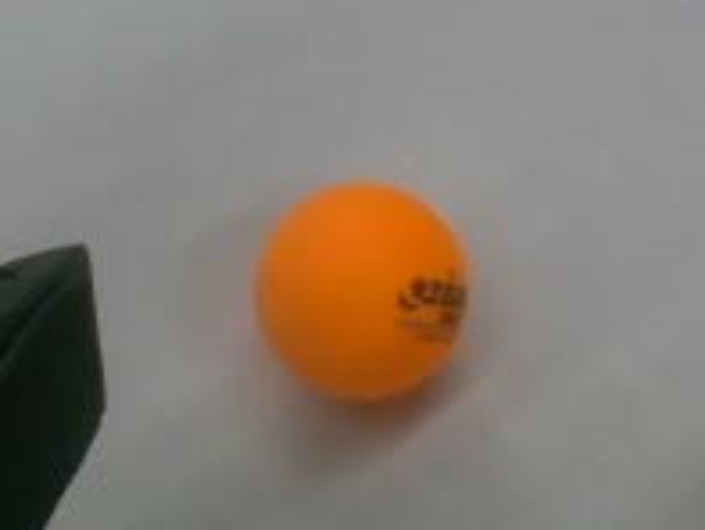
Please compare the point at (123, 180) and the point at (123, 510) and say which is nearer to the camera.
Answer: the point at (123, 510)
between the point at (581, 467) and the point at (334, 62) which is further from camera
Answer: The more distant is the point at (334, 62).
Which is the closer of the two, the point at (76, 198) or the point at (660, 19)?
Answer: The point at (76, 198) sits closer.
Between the point at (76, 198) and the point at (581, 467), what's the distance (millimeters)?
Answer: Approximately 122 millimetres.
For this image, determine the depth of the point at (692, 234). In millimeters, please.
Answer: Maybe 184 millimetres.
